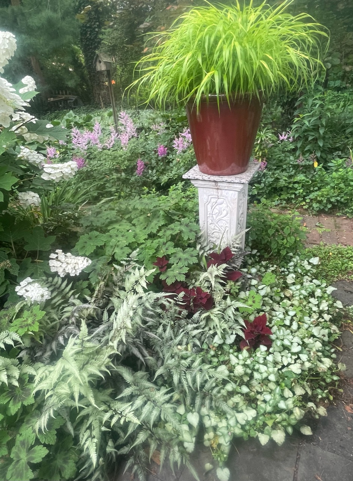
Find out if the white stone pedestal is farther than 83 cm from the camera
Yes.
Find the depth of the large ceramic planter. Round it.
Depth: 180 cm.
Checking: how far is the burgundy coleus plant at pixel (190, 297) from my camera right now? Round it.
189 cm from the camera.
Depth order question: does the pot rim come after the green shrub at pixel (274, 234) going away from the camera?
No.
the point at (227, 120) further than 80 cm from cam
Yes.
